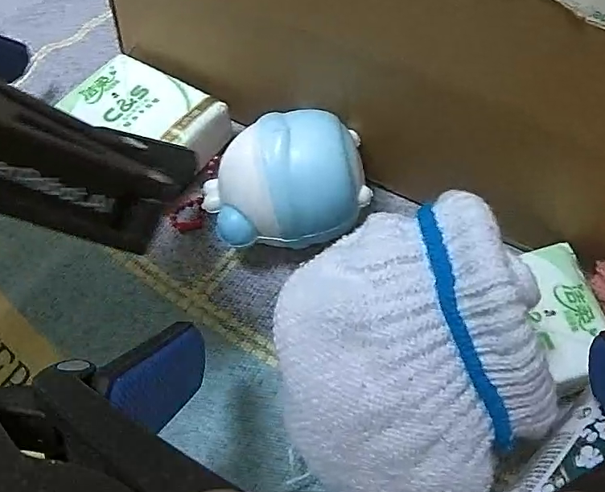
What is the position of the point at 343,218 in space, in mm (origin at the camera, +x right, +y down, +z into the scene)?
(13, -9, 188)

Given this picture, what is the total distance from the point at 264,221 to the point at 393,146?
0.051 metres

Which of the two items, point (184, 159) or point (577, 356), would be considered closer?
point (577, 356)

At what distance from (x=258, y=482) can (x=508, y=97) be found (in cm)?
13.1

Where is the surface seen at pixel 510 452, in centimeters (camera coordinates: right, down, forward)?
(5.0, 5.3, 13.8)

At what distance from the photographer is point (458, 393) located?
0.425 ft

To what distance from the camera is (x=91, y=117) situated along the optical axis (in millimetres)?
220

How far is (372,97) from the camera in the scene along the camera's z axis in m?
0.185

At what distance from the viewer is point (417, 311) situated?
0.132 meters

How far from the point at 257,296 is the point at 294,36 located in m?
0.086

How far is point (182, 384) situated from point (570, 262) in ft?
0.424

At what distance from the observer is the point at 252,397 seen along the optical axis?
0.182m

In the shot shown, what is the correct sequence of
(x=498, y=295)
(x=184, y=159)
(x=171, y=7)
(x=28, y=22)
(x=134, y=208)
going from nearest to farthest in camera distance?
(x=498, y=295)
(x=134, y=208)
(x=184, y=159)
(x=171, y=7)
(x=28, y=22)

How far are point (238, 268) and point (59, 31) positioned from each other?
0.179 m

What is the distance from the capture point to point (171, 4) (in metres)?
0.207

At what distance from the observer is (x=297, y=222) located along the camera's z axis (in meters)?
0.185

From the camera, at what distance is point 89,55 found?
0.274m

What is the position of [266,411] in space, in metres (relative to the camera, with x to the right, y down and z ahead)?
(-0.012, 0.050, 0.179)

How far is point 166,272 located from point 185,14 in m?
0.093

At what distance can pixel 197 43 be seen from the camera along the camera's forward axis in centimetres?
21.6

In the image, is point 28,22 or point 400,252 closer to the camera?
point 400,252

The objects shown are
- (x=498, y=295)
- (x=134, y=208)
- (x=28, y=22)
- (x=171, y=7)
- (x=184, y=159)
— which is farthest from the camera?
(x=28, y=22)

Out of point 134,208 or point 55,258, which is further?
point 55,258
